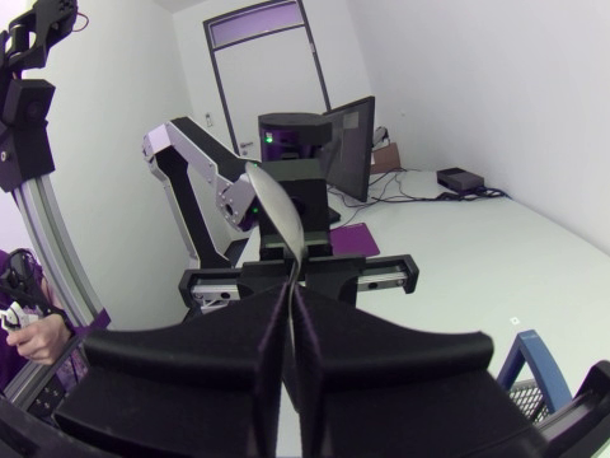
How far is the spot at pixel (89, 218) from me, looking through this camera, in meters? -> 1.205 meters.
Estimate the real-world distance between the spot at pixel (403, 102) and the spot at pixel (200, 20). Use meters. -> 2.321 meters.
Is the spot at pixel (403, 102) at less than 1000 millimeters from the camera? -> Nope.
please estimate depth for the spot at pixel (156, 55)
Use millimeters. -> 1979 millimeters.
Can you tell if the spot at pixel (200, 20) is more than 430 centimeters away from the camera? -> Nope.
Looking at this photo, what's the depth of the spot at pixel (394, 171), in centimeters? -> 162.0 centimeters.
